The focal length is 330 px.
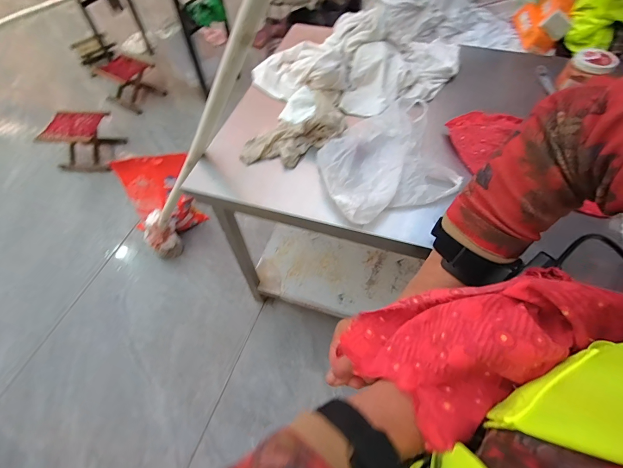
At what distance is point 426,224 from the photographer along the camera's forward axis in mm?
693

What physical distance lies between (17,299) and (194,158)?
4.385 feet

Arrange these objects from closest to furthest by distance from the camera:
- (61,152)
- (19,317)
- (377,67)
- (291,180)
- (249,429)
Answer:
(291,180) → (377,67) → (249,429) → (19,317) → (61,152)

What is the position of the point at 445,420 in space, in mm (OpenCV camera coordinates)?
(93, 129, 228)

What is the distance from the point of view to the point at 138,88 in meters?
2.278

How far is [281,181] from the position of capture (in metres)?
0.781

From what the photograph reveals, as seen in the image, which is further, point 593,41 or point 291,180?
point 593,41

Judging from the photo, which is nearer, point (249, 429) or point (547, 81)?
point (547, 81)

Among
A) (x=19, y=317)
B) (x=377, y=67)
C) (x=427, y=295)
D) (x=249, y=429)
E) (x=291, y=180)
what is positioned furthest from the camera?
(x=19, y=317)

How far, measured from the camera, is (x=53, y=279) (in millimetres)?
1489

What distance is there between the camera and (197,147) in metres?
0.808

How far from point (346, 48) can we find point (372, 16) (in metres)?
0.107

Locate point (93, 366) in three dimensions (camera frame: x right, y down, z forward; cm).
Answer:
(-85.1, 51.8, 128.7)

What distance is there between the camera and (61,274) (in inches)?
58.90

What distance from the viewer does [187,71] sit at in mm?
2066

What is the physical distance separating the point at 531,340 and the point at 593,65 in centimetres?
101.6

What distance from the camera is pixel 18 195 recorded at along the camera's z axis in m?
1.749

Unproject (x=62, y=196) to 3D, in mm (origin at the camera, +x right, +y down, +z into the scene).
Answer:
(-1388, -208, 1834)

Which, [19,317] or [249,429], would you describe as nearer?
[249,429]

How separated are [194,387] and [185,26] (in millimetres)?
1898

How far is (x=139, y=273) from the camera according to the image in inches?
59.85

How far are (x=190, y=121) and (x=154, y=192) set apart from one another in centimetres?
108.1

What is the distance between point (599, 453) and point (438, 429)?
0.090 metres
